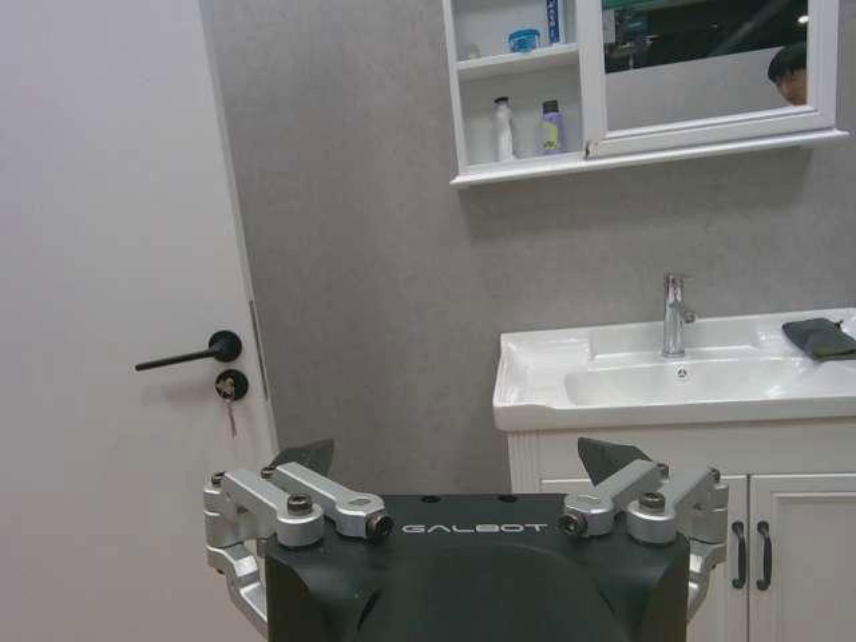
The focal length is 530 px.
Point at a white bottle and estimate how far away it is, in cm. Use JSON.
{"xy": [503, 130], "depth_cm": 118.2}
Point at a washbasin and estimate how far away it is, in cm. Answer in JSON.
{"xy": [581, 377], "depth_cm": 115.4}
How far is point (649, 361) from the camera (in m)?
1.18
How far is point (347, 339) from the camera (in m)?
1.40
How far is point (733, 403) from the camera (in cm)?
81.2
